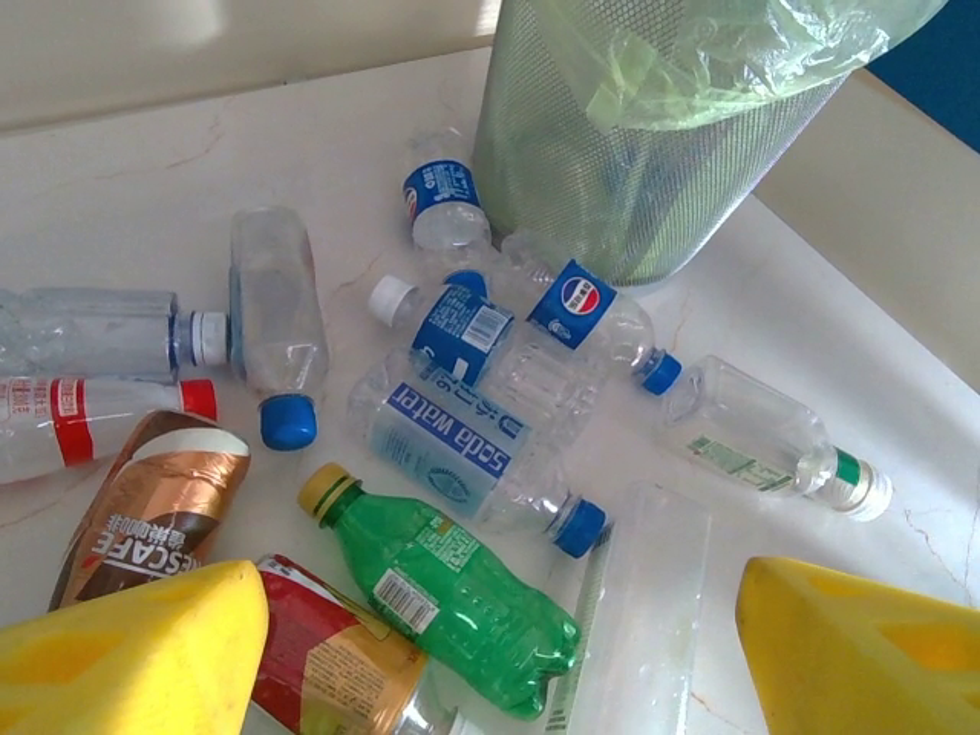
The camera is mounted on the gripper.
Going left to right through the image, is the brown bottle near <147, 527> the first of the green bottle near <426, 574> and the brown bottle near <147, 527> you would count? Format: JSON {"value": "yes"}
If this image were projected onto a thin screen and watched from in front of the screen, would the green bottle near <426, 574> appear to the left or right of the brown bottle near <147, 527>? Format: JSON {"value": "right"}
